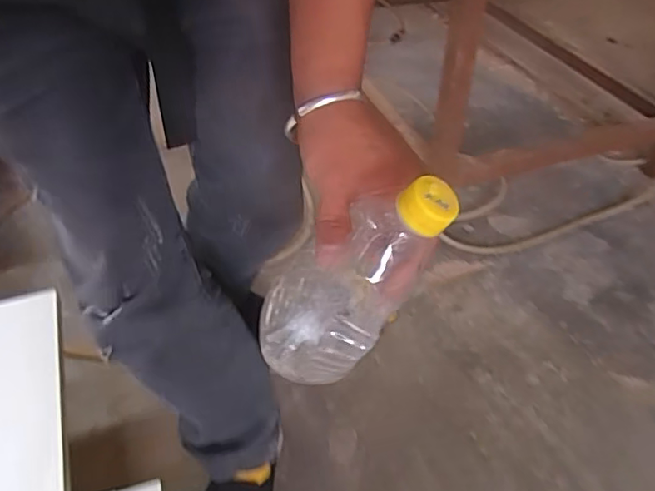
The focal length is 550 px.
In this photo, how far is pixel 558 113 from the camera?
4.882 ft

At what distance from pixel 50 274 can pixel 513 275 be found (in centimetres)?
90.5

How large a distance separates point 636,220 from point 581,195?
0.440 feet

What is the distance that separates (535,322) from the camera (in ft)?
3.184

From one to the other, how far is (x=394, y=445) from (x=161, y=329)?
423 mm

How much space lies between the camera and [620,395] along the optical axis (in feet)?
2.826

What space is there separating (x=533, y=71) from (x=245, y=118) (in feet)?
4.433

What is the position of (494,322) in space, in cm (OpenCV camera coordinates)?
(30.5, 14.0, 97.4)

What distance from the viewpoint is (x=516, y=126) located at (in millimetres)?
1506

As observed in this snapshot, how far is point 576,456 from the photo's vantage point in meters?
0.784

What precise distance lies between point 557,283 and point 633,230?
289 mm

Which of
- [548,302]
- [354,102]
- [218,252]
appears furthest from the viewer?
[548,302]

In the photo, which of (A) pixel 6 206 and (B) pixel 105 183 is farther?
(A) pixel 6 206

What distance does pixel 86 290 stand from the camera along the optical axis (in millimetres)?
540

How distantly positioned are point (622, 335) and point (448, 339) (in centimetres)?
31.8

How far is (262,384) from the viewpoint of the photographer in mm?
680

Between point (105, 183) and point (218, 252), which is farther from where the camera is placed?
point (218, 252)

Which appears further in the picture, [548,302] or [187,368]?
[548,302]

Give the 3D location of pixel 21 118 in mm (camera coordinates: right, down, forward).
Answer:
(-250, -104, 469)

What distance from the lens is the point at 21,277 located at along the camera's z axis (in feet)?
3.538

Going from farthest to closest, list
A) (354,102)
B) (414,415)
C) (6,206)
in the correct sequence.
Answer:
(6,206) > (414,415) > (354,102)

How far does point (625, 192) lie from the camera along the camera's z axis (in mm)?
1232

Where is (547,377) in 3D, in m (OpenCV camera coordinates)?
(0.368, 0.221, 0.887)
